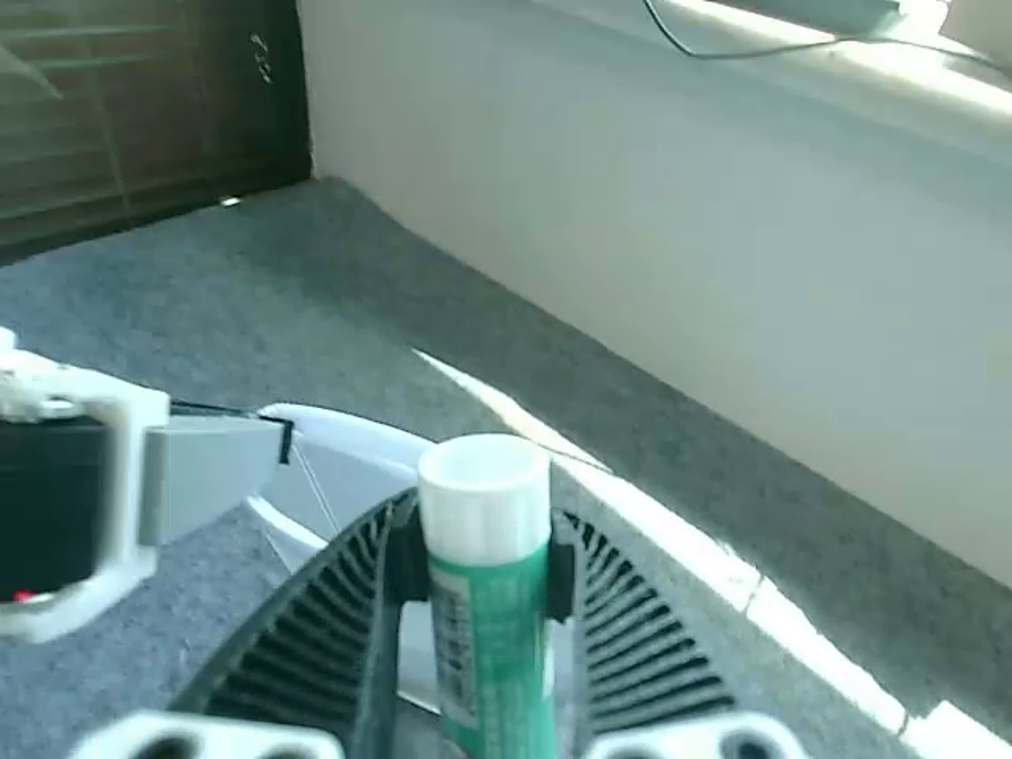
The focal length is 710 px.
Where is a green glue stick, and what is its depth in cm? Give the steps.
Position in the image: (483, 483)
Edges: (433, 598), (547, 596)
Apparent size = sqrt((547 - 433)**2 + (598 - 596)**2) = 114 px
True size ~ 1.8 cm
Depth = focal length * true size / apparent size = 710 * 1.8 / 114 = 11.2 cm
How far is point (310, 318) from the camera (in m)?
0.581
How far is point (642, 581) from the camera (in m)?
0.103
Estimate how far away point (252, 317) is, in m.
0.573
